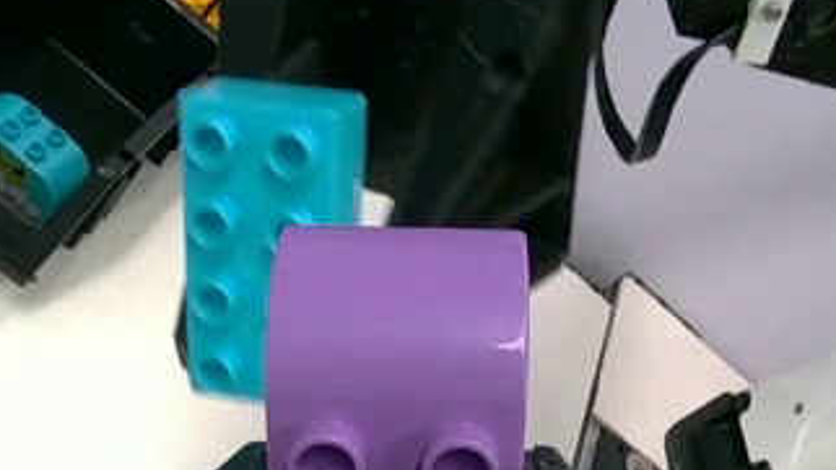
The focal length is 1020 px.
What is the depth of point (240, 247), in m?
0.199
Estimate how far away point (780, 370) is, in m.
0.896
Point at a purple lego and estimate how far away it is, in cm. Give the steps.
Position in the image: (398, 325)
Edges: (267, 437), (524, 444)
Size in pixels = sqrt((524 - 267)**2 + (444 - 437)**2) = 257 px
True size ~ 3.1 cm
Depth = focal length * true size / size in pixels = 1020 * 3.1 / 257 = 12.3 cm
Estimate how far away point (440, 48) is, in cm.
23.8
